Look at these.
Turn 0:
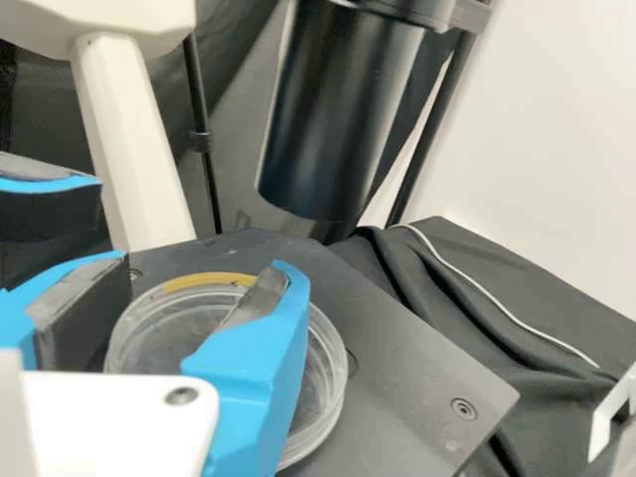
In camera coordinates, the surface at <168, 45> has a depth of 365 mm.
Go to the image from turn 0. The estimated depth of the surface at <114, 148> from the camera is 290 mm.
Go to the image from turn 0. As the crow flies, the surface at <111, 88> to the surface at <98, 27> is 46 mm.
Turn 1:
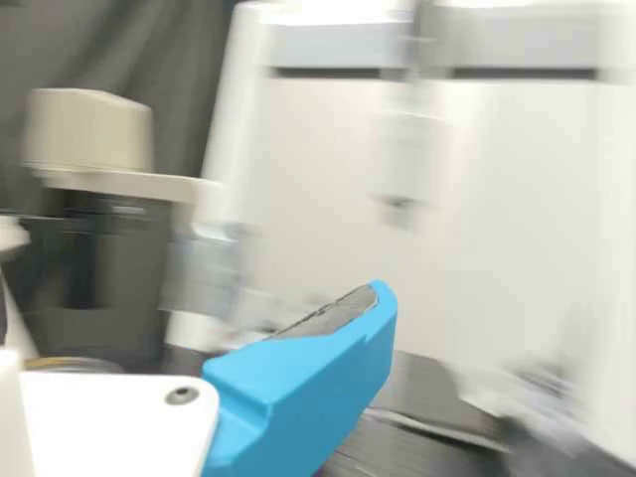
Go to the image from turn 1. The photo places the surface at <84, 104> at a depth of 366 mm.
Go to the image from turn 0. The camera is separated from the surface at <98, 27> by 304 mm.
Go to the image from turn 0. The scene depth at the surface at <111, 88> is 299 mm.
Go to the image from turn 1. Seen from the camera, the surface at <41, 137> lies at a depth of 381 mm.
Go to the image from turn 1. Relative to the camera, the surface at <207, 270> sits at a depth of 325 mm.
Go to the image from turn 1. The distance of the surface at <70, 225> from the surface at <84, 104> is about 112 mm.
